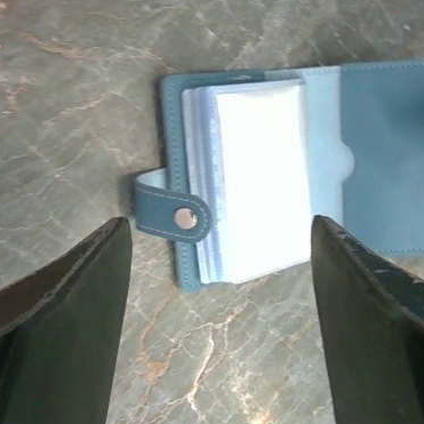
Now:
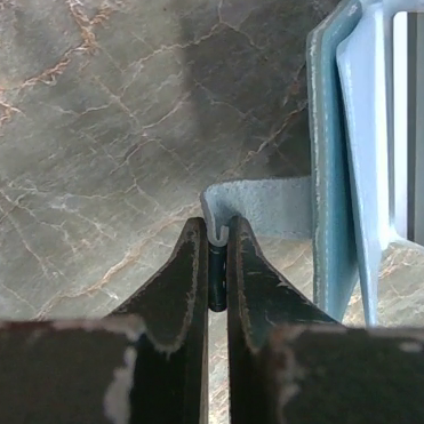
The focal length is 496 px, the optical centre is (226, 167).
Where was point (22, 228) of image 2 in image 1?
out of view
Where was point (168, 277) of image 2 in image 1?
on the gripper
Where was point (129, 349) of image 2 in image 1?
on the gripper
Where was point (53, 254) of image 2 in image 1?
out of view
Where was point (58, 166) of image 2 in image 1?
out of view
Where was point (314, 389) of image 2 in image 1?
on the gripper
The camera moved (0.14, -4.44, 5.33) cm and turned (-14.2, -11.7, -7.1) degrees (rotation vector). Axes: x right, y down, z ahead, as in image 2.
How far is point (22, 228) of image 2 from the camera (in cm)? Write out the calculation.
Same point in image 1: out of view, so can't triangulate
Estimated depth: about 15.8 cm
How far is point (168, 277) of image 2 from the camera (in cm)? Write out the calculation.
Same point in image 1: it moves with the camera, so can't triangulate
Estimated depth: about 9.8 cm
